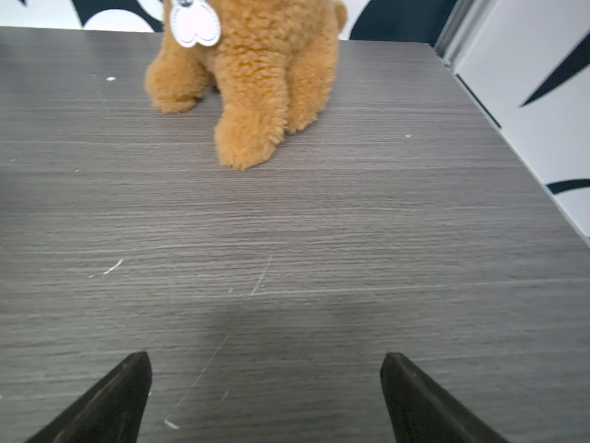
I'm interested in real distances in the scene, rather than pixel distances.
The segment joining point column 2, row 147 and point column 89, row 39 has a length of 19.4 centimetres.
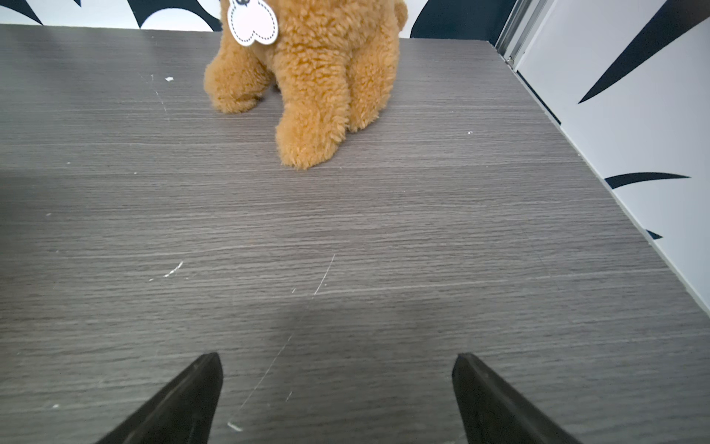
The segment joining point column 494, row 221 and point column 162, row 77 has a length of 34.6 centimetres.
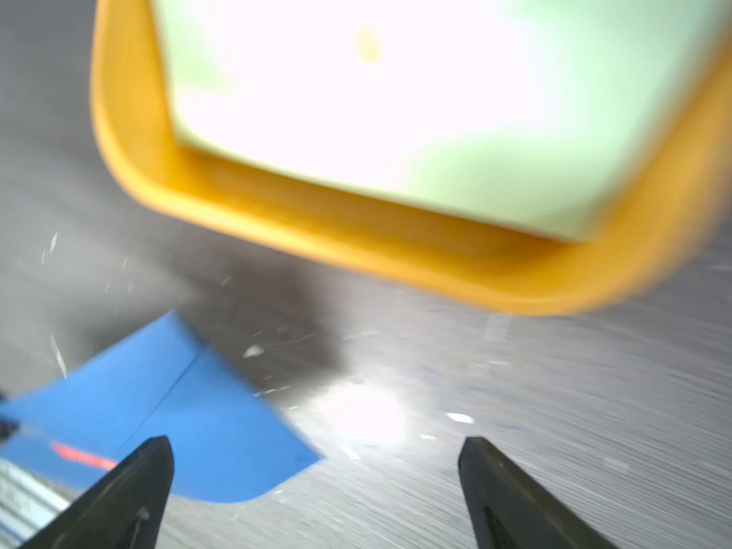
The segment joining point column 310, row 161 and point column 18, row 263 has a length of 28.5 centimetres.
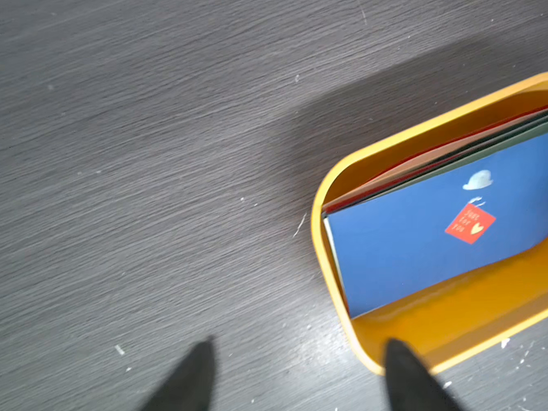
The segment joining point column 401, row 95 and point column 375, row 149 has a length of 10.1 centimetres.
